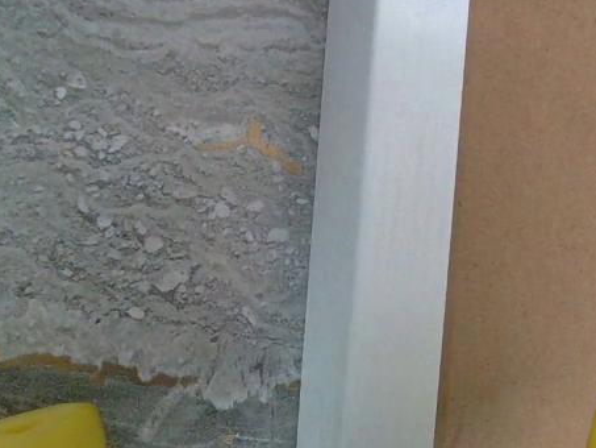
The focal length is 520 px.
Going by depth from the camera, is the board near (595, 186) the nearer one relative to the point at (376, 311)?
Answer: no
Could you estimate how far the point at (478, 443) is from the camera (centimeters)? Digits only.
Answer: 12.8
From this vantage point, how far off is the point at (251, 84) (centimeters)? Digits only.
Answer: 10.6
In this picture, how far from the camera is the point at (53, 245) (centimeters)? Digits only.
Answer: 9.6
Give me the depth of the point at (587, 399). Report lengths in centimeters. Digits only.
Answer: 14.0
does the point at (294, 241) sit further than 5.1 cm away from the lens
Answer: yes
